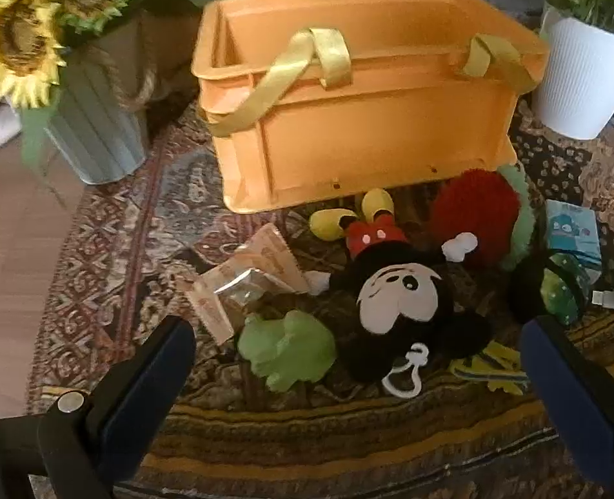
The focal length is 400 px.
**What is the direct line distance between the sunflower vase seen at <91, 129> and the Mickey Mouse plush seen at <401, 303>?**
32.0 centimeters

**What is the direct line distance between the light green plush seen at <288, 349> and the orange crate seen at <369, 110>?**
18.9 centimeters

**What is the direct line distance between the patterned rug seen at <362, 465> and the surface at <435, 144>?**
27.2 centimeters

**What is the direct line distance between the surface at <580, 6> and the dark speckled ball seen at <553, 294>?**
31.2 centimeters

